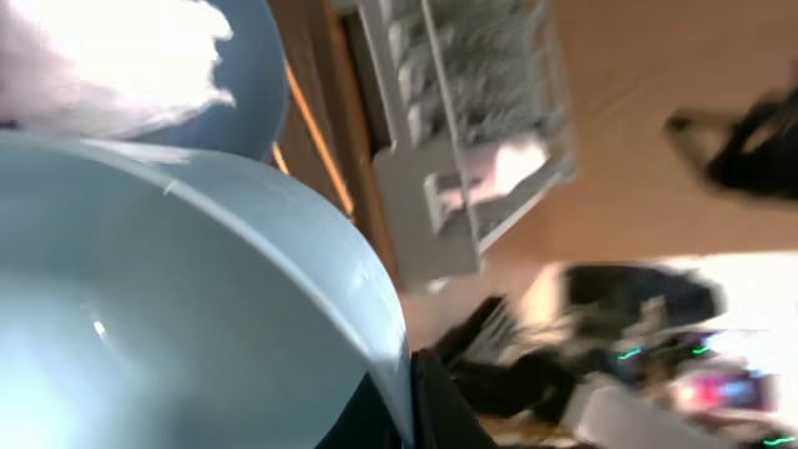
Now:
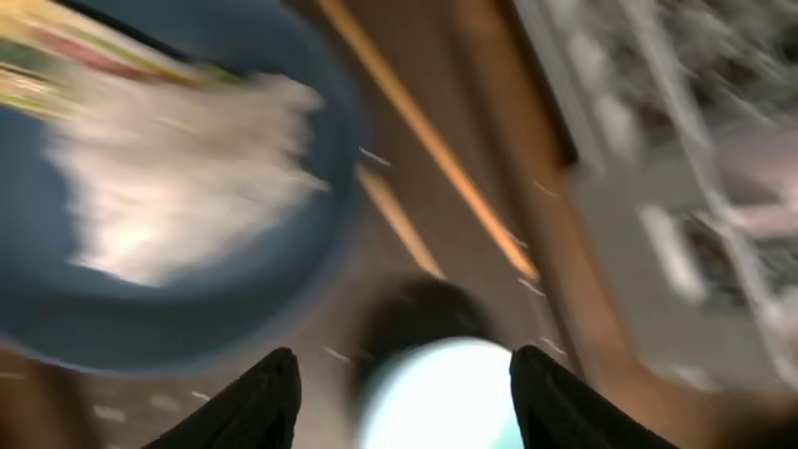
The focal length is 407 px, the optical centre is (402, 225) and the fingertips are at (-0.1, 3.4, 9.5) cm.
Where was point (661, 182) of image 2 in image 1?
[434, 161]
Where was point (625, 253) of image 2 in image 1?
[404, 205]
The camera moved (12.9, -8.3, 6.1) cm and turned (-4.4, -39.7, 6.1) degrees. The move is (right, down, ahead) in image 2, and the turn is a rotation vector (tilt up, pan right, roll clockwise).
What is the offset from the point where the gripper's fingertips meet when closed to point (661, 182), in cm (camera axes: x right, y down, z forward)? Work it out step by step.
Same point in image 1: (434, 161)
Lens distortion: small
Corrected for the turn = (434, 161) rotated by (4.4, 39.7, -6.1) degrees = (788, 72)
Shift in x = 788 − 661 = 127 px
Pixels from centre = 788 − 402 = 386 px
Depth = (focal length × move right − pixels from centre × move ahead) / shift = (407 × 12.9 − 386 × 6.1) / 127 = (5250.3 − 2354.6) / 127 = 2895.7 / 127 = 22.8 cm
Right of the camera ≈ 14.7 cm
Down from the camera ≈ -2.4 cm
Offset = (right, down, depth) − fingertips = (14.7, -2.4, 22.8) − (-0.1, 3.4, 9.5) = (14.8, -5.8, 13.3) cm
Between the fingers? no
